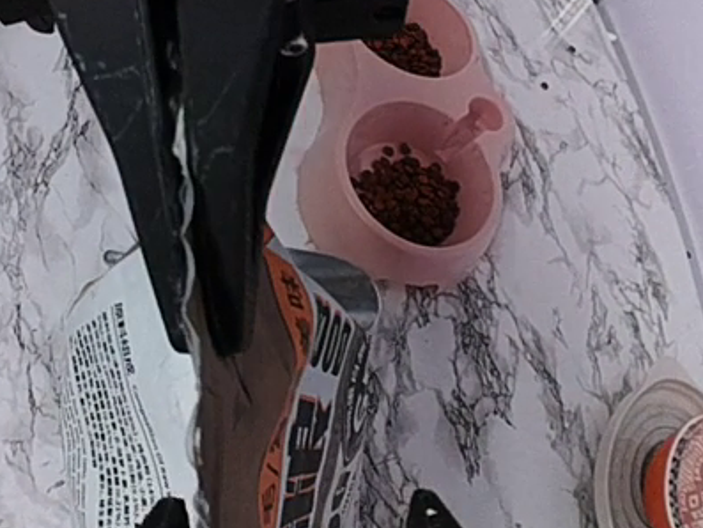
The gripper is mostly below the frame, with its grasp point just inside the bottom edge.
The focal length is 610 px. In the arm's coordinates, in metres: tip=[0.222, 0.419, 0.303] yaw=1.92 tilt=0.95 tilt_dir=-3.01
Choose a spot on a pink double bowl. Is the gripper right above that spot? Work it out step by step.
Pink double bowl: at (454, 119)
Spot straight below the gripper: (161, 508)
Error right in the picture ≈ 0.206 m
Error up in the picture ≈ 0.287 m
Picture right, in the arm's axes = (cos(yaw), sin(yaw)) = (cos(1.92), sin(1.92)) = (-0.342, 0.940)
Picture up, in the arm's axes = (-sin(yaw), cos(yaw)) = (-0.940, -0.342)
Move = error right × picture right + error up × picture up = 0.206 × (-0.342, 0.940) + 0.287 × (-0.940, -0.342) = (-0.340, 0.095) m
New position = tip + move = (0.222, 0.419) + (-0.340, 0.095) = (-0.118, 0.514) m
Length of the move = √((-0.340)² + 0.095²) = 0.353 m
Lined up (within 0.02 m)? 0.353 ≥ 0.02, so no
